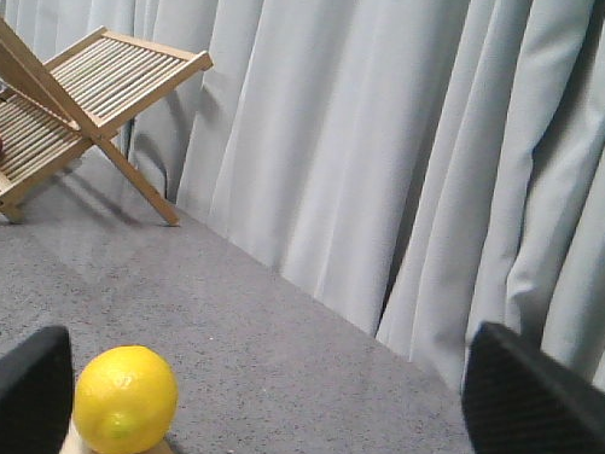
how much do we shift the wrist sideways to center the fingers on the lemon at (x=126, y=393)
A. left 0.089 metres
B. right 0.089 metres
Answer: A
Would the gripper still be short of the lemon at (x=126, y=393) after advancing 0.13 metres in the direction it points?
A. Yes
B. No
Answer: A
